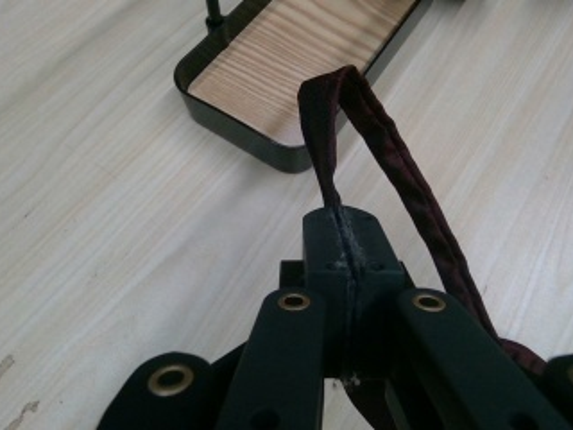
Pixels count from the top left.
1. 500 millimetres: is the point at (29, 146) farther than that from the camera? Write 1 for yes and 0 for no.
0
2. Taking the point at (410, 344) as the reference, how far behind it is the point at (149, 335) in depth? Use a full sentence.
The additional distance from the camera to the point at (149, 335), beyond the point at (410, 344), is 137 millimetres.
3. Is the point at (344, 260) nearer to the point the photo was taken from than the point at (102, 257)? Write 1 for yes and 0 for no.
1
4. Does the point at (480, 219) or the point at (165, 65) sit farther from the camera? Use a full sentence.
Depth comparison of the point at (480, 219) and the point at (165, 65): the farther is the point at (165, 65).
